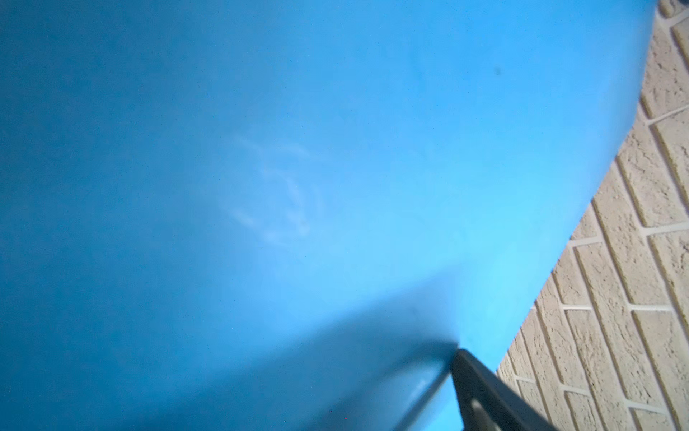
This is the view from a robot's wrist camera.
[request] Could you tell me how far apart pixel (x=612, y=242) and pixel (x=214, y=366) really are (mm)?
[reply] Roughly 611 mm.
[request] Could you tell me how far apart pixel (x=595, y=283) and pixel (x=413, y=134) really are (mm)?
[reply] Roughly 615 mm.
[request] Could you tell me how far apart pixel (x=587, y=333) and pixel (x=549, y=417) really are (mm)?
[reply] Roughly 210 mm.
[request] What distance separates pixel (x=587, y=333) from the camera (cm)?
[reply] About 45.9 cm.
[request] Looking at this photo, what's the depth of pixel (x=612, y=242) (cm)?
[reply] About 41.3 cm from the camera.
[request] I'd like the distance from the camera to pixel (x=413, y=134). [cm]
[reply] About 4.6 cm.
